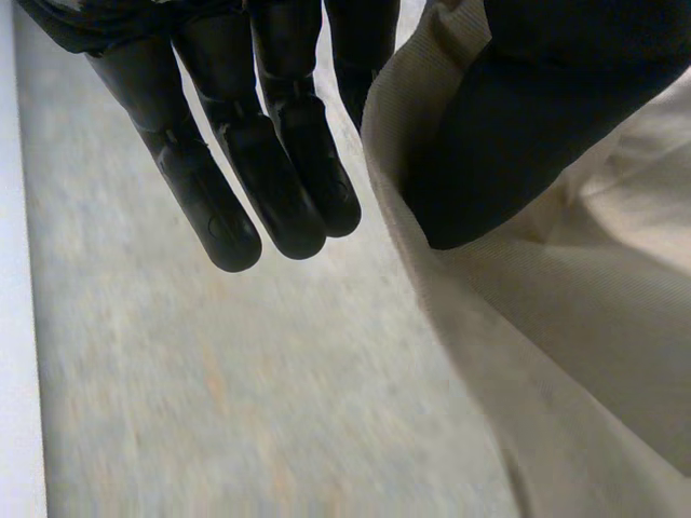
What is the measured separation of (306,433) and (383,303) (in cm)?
19.7

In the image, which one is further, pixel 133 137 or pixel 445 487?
pixel 133 137

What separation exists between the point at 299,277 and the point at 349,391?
6.84 inches

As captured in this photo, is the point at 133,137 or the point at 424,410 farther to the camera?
the point at 133,137

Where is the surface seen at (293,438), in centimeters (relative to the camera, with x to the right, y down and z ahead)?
(-6.5, 21.5, 51.5)

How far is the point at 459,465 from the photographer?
49.7 cm

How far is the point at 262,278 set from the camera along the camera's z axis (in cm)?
61.1

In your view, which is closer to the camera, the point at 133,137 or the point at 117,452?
the point at 117,452

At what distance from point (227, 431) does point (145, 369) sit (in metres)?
0.140

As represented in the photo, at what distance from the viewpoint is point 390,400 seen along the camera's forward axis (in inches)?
20.97

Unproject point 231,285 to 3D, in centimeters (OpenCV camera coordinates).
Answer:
(-16.4, 3.3, 60.7)

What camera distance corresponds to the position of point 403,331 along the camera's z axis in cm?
57.2

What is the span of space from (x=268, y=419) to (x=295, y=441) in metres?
0.044

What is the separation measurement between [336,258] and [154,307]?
0.869 feet

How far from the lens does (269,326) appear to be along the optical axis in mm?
579

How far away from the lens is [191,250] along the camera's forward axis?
63.3cm

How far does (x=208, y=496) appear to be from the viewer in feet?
1.599

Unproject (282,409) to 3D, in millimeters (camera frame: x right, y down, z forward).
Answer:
(-80, 184, 530)

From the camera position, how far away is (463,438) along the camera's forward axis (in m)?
0.510

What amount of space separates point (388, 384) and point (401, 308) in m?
0.106

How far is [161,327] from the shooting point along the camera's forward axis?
0.579 metres
